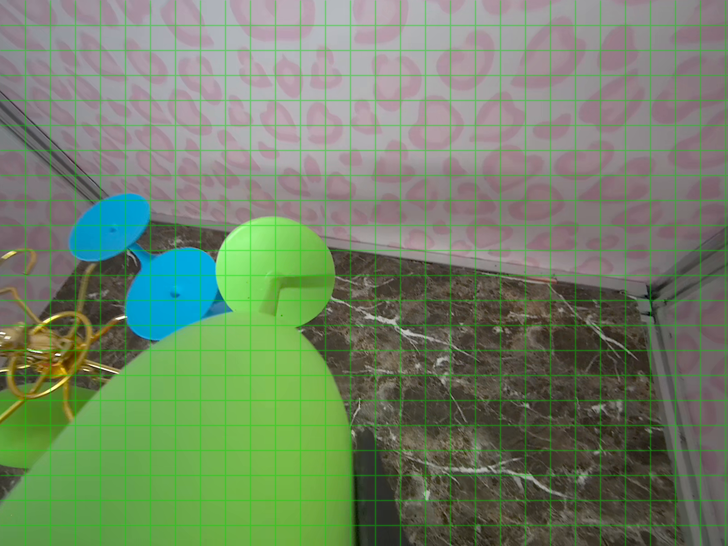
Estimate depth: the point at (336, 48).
0.361 m.

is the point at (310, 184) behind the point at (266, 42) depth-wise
Yep.

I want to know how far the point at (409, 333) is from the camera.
0.522 m.

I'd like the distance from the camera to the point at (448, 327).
0.521 m.

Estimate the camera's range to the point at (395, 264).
0.593 m.

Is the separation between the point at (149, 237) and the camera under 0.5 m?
Nope.

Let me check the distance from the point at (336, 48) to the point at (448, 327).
0.411 m.

